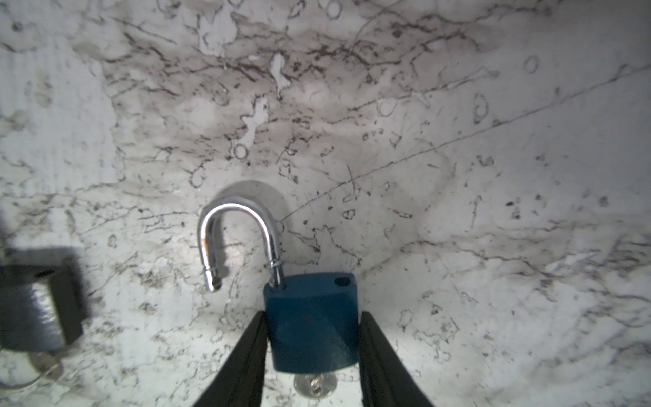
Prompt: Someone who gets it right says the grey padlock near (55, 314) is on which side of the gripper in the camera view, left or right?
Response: Left

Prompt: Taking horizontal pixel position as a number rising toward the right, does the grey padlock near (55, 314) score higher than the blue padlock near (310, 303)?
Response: No

